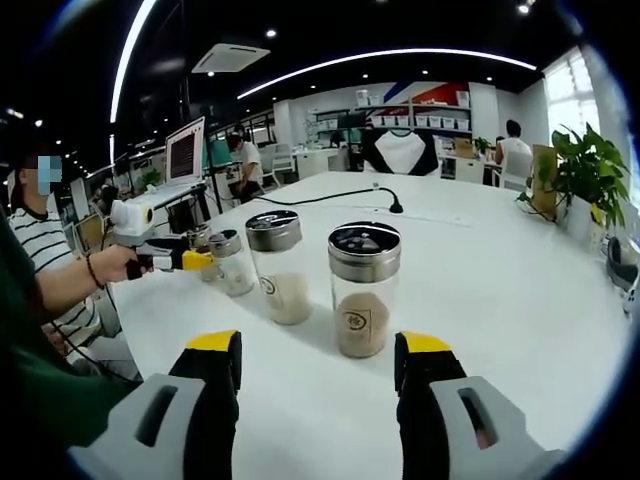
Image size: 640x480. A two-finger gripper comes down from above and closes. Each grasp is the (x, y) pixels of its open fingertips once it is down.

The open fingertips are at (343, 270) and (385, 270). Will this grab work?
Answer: No

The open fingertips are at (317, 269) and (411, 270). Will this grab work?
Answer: Yes

